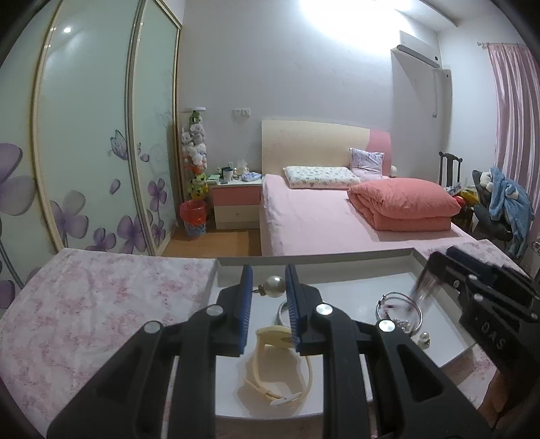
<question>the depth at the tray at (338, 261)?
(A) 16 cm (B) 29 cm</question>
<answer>(B) 29 cm</answer>
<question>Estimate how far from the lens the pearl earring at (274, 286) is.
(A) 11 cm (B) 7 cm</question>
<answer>(A) 11 cm</answer>
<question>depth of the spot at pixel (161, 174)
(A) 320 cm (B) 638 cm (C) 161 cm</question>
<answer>(C) 161 cm</answer>
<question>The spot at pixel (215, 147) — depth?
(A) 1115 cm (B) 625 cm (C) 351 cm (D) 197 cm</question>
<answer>(D) 197 cm</answer>
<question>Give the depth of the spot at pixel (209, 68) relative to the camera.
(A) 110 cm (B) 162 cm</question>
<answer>(B) 162 cm</answer>
